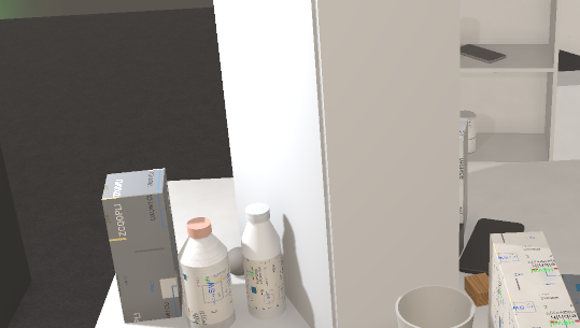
Let me know the depth of the block at pixel x=478, y=288. (in inches)

46.1

What's the camera depth reading for the spot at pixel x=366, y=115 in inches?

38.2

Say the depth of the bottle at pixel x=263, y=265. (in inches)

45.1

In terms of distance from the camera, by what margin does the spot at pixel x=100, y=288 exceed the spot at pixel x=513, y=234 in inches?

74.5

What depth does the camera see the spot at pixel x=330, y=317 at in inches?

42.3

